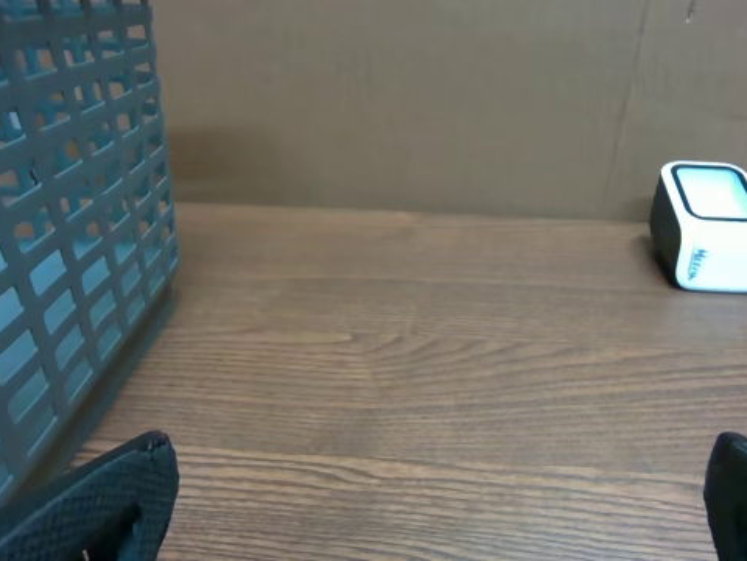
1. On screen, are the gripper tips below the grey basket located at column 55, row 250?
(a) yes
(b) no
(a)
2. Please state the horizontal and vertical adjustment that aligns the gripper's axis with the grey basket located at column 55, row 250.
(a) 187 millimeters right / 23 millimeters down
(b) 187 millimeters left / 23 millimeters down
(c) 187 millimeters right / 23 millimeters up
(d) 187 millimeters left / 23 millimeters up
(b)
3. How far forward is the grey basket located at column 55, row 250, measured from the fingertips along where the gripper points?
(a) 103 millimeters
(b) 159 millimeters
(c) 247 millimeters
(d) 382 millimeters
(b)
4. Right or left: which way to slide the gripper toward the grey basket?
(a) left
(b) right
(a)
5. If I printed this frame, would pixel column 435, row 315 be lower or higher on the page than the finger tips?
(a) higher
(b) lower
(a)
